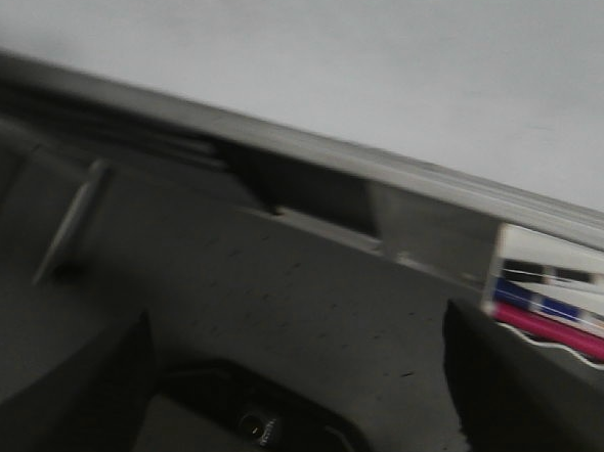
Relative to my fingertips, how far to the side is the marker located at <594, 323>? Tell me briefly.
Should be 22.3 centimeters right.
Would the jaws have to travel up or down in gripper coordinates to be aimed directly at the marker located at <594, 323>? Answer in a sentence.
It's down.
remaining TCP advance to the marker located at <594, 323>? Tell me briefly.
21.8 centimeters in the pointing direction.
